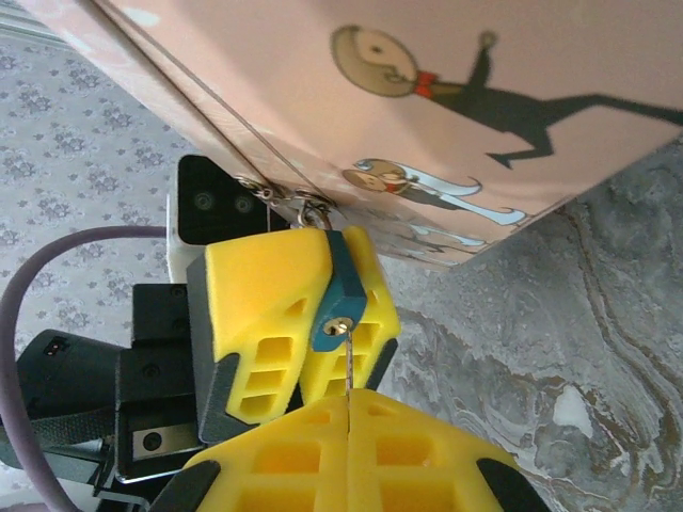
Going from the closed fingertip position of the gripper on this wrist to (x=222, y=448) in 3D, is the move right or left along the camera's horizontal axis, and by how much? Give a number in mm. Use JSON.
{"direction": "left", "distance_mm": 21}

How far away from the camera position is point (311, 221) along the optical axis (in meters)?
0.124

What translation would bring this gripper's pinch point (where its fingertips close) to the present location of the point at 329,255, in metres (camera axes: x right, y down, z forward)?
(-0.005, -0.036, 0.011)

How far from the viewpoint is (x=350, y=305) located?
0.339 ft

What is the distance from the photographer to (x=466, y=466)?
6.1cm

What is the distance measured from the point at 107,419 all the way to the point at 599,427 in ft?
0.674

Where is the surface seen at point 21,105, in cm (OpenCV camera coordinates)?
(-53.4, -25.0, 68.5)

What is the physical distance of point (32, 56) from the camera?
69.5 centimetres

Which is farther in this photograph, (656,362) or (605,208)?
(605,208)

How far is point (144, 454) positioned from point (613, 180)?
0.659 ft

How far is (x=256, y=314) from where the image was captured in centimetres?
10.1

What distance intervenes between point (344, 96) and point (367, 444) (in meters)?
0.055

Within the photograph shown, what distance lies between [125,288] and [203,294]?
65.2 centimetres

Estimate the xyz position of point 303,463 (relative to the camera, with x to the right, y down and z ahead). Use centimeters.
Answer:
(-0.7, 3.7, 7.3)

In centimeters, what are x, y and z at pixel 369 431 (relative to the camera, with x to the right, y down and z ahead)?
(0.5, 3.1, 7.3)

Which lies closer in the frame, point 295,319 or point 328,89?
point 328,89

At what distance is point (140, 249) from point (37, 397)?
1.845 ft

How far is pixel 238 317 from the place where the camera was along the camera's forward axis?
103 millimetres

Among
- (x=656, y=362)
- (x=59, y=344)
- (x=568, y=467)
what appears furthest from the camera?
(x=59, y=344)

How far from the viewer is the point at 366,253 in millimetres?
113

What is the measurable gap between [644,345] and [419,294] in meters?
0.209

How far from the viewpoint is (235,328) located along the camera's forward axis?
102 mm

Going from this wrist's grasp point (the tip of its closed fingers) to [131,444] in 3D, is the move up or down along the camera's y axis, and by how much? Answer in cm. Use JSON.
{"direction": "down", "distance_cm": 2.7}

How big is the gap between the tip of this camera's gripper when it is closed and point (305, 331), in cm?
2.5

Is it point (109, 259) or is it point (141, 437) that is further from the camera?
point (109, 259)

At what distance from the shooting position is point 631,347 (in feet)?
0.481

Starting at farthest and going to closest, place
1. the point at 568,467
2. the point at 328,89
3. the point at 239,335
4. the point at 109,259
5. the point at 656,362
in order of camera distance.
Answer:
the point at 109,259, the point at 568,467, the point at 656,362, the point at 239,335, the point at 328,89
